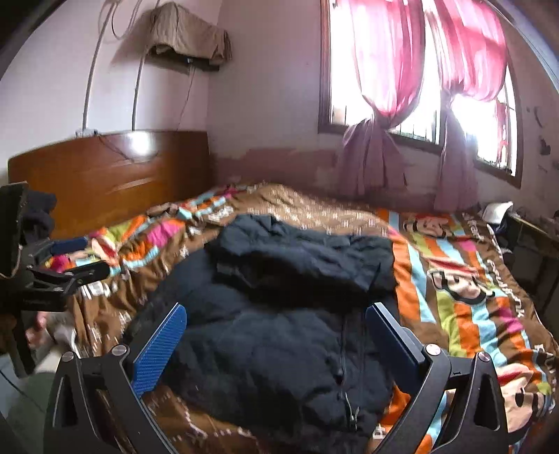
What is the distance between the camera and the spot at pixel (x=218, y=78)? 1.30 m.
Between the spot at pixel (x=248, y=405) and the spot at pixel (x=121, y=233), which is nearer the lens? The spot at pixel (x=248, y=405).
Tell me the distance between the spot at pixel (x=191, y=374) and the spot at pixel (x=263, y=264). 0.28 m.
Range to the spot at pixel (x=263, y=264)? 0.47 m.
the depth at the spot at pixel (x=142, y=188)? 1.00 m.
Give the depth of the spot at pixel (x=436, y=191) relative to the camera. 1.10 m.
